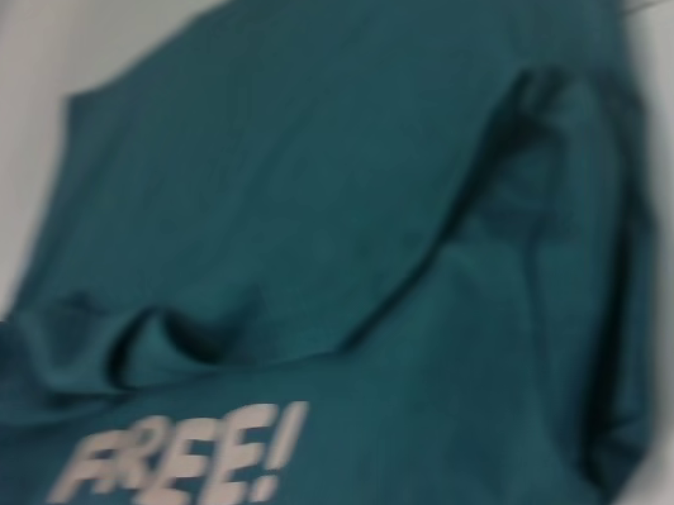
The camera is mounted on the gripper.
Can you tell me whether the point at (3,13) or the shirt near (351,206) is closer to the camera?
=> In the comparison between the point at (3,13) and the shirt near (351,206), the closer to the camera is the shirt near (351,206).
What's nearer the camera in this picture, the point at (231,458) or the point at (185,25)?
=> Between the point at (231,458) and the point at (185,25), the lens is nearest to the point at (231,458).
What's the depth of the point at (112,142) in this frame in cm? No need to be exact.
=> The camera sees the point at (112,142) at a depth of 69 cm.
how far away is the point at (294,119) from the camera in this shot
Measure in cm. No need to be exact.
=> The estimated depth of the point at (294,119) from the camera is 51 cm.
what is distance of the point at (190,346) to the camera
Measure in cm. No need to be exact.
=> The depth at the point at (190,346) is 45 cm.
depth from camera for the point at (264,382)
Measure in cm. No need to be exact.
=> From the viewpoint of this photo, the point at (264,382) is 41 cm away.
